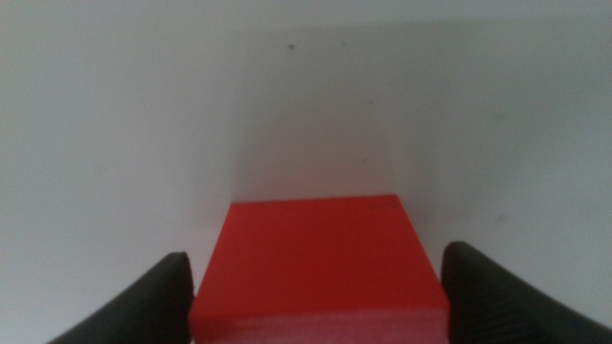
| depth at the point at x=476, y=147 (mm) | 129 |
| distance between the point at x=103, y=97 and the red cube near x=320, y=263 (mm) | 75 |
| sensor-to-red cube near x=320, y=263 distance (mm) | 109 |
